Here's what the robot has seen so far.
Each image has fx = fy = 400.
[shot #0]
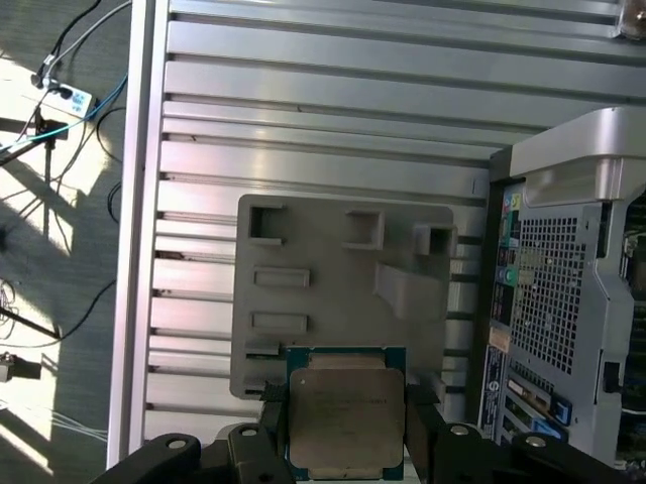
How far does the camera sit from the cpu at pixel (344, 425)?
147 mm
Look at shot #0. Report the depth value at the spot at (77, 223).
1212 mm
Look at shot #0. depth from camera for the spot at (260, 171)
403 mm
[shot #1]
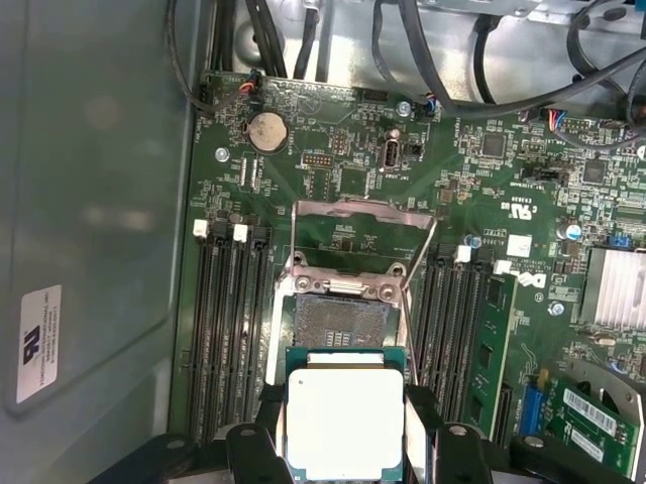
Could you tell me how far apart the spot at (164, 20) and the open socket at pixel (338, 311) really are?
160 mm
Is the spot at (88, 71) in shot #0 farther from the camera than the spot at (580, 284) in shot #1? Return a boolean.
true
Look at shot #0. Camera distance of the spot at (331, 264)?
402 mm
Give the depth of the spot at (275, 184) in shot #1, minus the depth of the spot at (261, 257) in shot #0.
-180 mm
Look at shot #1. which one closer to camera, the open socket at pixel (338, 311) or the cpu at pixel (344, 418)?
the cpu
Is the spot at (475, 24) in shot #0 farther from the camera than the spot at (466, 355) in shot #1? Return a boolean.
true
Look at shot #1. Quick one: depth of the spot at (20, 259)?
101 mm
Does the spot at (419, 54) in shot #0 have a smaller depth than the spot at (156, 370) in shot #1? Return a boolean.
false
